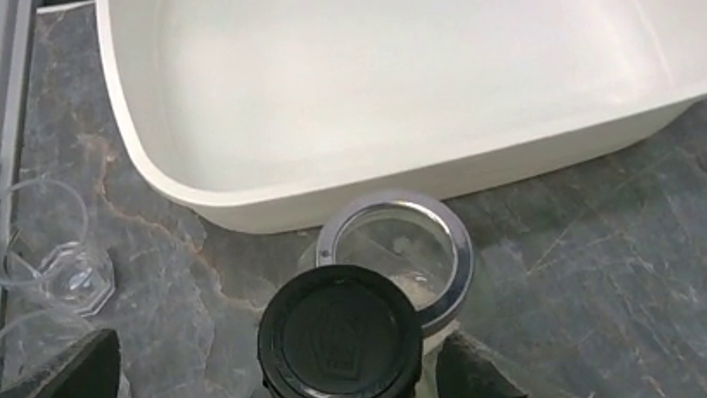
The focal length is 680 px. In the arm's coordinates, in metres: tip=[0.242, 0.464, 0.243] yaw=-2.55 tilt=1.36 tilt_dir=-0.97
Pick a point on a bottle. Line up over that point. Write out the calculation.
Bottle: at (343, 369)
Spot straight below the gripper: (275, 348)
Offset right in the image ≈ 0.014 m
Offset up in the image ≈ -0.013 m
Image right, in the arm's axes = (cos(yaw), sin(yaw)) = (cos(-2.55), sin(-2.55)) = (-0.830, -0.558)
Image up, in the arm's axes = (-sin(yaw), cos(yaw)) = (0.558, -0.830)
Move = offset right × image right + offset up × image up = 0.014 × (-0.830, -0.558) + (-0.013) × (0.558, -0.830) = (-0.019, 0.003) m
Goal = tip + move = (0.242, 0.464) + (-0.019, 0.003) = (0.223, 0.467) m
Length of the move = √((-0.019)² + 0.003²) = 0.019 m
Lined up to begin with (within 0.02 m)? 0.019 < 0.02, so yes
